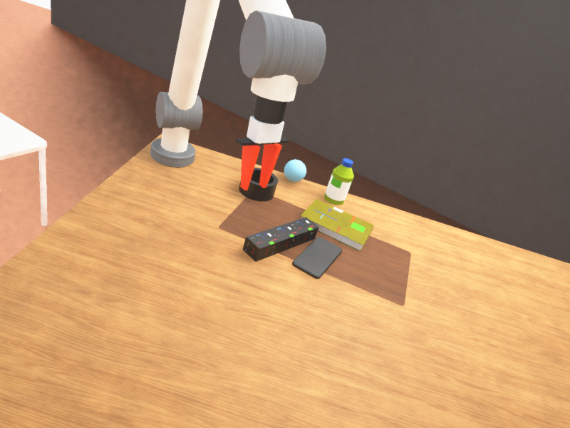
the point at [323, 222] observed depth:
45 inches.
the book @ [338, 224] observed depth:
45 inches.
the box @ [279, 238] observed depth:
39 inches.
the ball @ [295, 170] observed depth:
51 inches.
